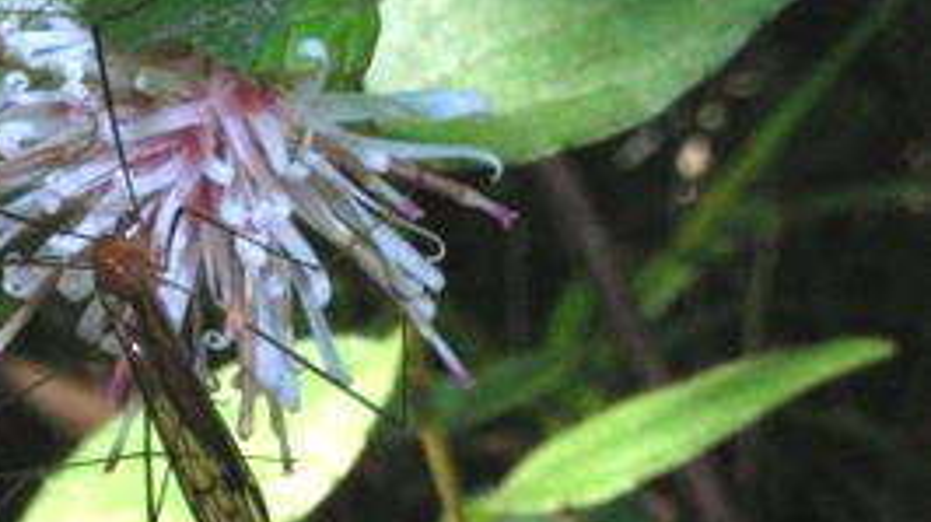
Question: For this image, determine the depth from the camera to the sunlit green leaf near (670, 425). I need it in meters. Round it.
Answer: 0.24

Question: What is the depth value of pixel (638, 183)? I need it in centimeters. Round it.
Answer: 35

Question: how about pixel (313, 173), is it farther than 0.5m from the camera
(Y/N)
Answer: N

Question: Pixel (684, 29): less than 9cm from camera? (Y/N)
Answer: N

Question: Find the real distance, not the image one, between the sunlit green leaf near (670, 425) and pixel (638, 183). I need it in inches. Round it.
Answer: 5

